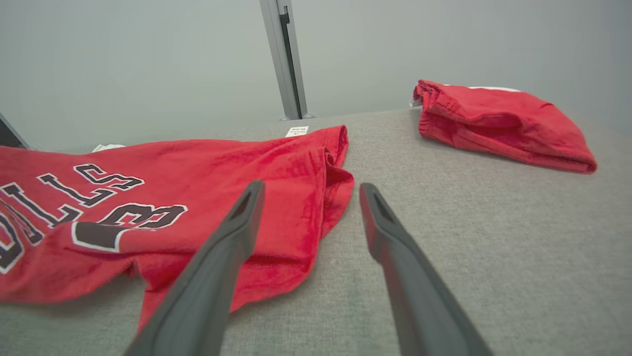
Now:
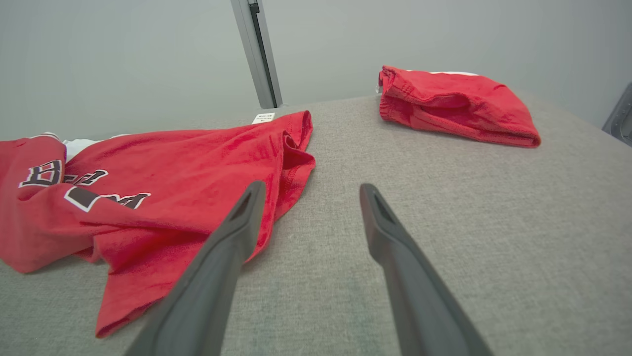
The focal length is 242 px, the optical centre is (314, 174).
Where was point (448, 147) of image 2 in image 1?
[495, 169]
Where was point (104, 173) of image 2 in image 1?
[140, 181]
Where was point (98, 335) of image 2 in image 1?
out of view
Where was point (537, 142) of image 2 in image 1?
[592, 168]
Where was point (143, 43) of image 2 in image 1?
[176, 52]
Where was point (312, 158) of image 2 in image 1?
[350, 176]
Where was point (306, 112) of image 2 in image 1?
[342, 127]
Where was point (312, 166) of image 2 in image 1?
[351, 184]
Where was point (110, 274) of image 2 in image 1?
[148, 291]
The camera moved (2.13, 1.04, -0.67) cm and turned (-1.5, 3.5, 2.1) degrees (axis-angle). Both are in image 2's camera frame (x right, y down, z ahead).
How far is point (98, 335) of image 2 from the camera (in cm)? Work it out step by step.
Match in image 1: out of view, so can't triangulate
Depth by eye ≈ 13.0 cm
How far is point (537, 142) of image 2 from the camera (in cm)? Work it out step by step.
Match in image 1: (592, 168)
Lens distortion: too large to triangulate
Depth by eye ≈ 21.7 cm
